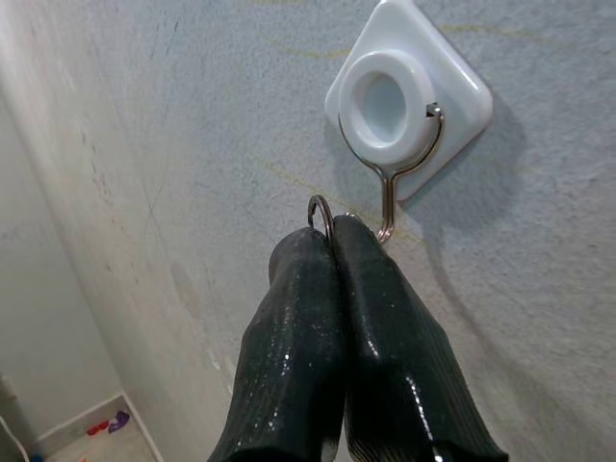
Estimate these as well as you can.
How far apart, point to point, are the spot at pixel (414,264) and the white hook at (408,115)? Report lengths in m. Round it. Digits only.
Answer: 0.05
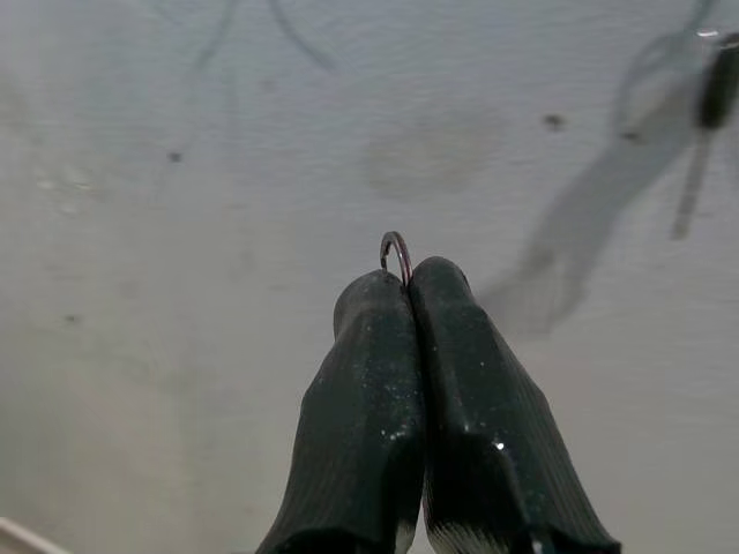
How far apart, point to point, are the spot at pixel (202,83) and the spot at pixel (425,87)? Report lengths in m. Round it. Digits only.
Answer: 0.14
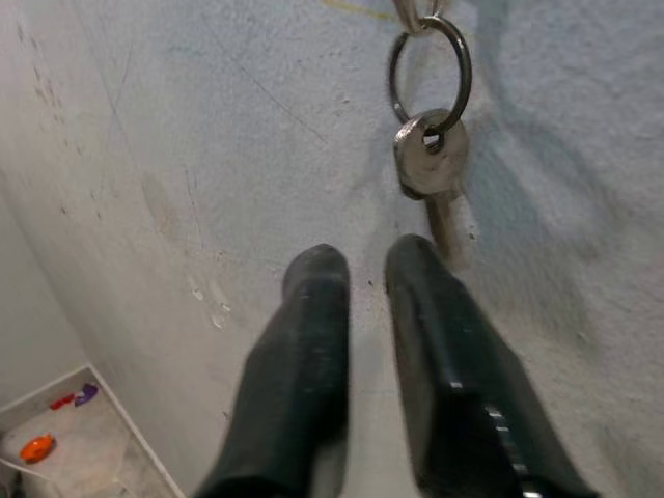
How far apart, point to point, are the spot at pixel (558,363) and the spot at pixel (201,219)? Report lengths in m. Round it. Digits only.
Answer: 0.22
